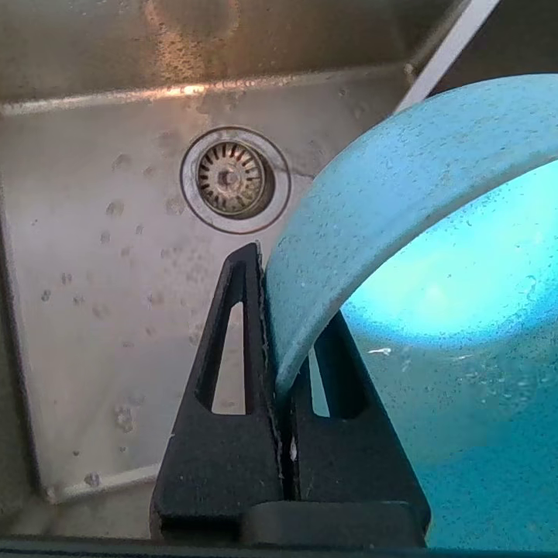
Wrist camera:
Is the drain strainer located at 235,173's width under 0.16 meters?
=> yes
